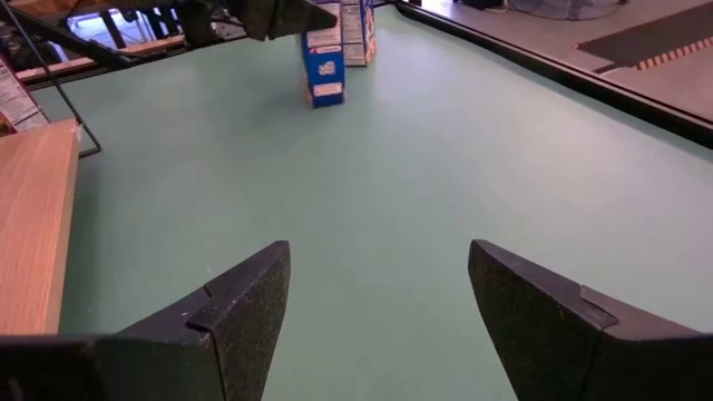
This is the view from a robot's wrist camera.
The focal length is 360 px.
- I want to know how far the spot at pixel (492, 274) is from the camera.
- 9.9 cm.
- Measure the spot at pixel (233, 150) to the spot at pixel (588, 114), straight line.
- 39.1 cm.
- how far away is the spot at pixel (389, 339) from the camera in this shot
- 23.3 cm.
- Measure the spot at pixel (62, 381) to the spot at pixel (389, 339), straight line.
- 21.5 cm.
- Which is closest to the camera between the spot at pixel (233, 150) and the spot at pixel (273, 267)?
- The spot at pixel (273, 267).
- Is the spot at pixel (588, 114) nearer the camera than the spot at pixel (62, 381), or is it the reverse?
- The spot at pixel (62, 381).
